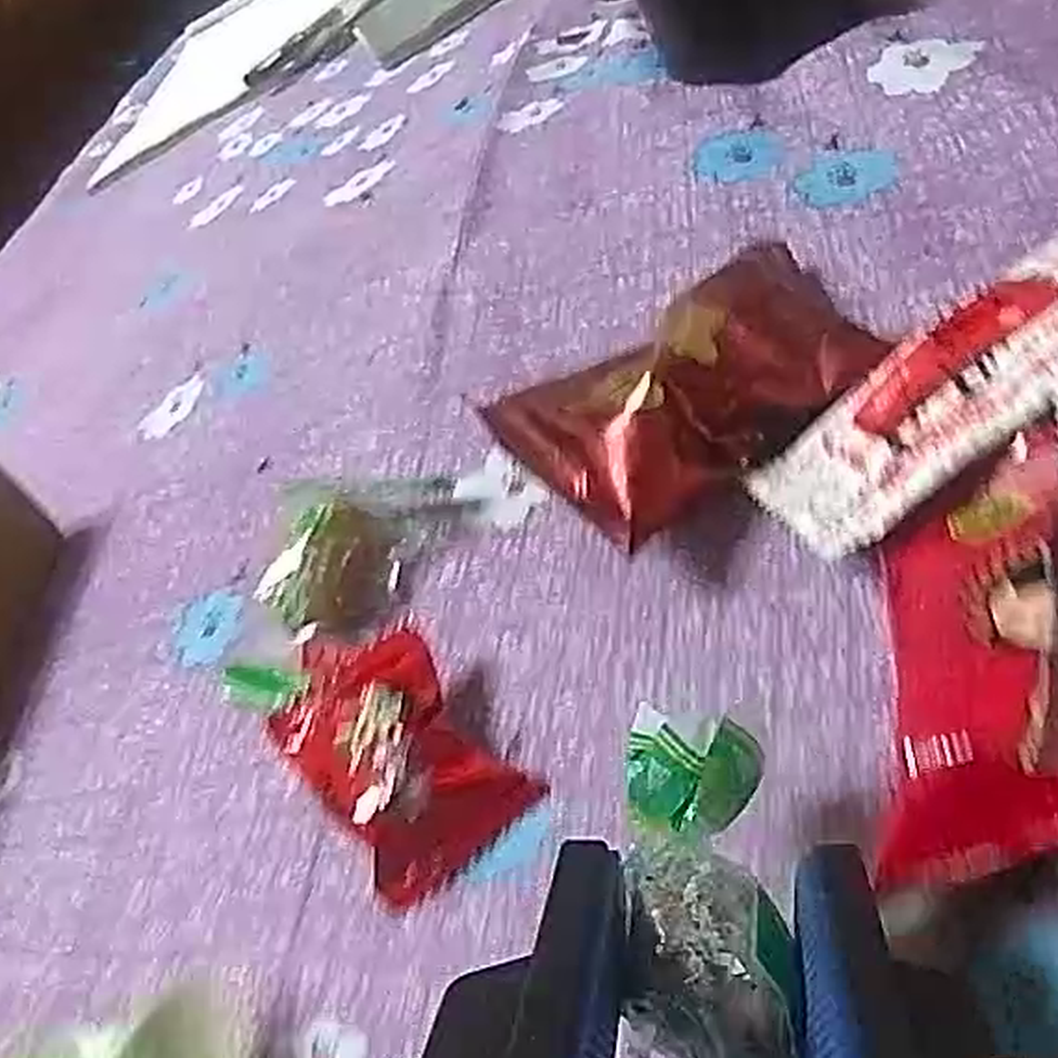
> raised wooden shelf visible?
no
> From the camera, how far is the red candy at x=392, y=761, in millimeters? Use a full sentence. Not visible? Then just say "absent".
The distance between the camera and the red candy at x=392, y=761 comes out to 165 mm.
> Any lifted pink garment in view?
no
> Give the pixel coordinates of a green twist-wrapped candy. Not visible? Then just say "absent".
x=693, y=780
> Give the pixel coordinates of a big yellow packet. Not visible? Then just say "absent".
absent
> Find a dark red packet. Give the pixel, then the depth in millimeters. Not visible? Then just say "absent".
x=689, y=399, 176 mm
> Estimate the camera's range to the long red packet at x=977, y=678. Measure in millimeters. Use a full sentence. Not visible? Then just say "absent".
The depth at the long red packet at x=977, y=678 is 129 mm.
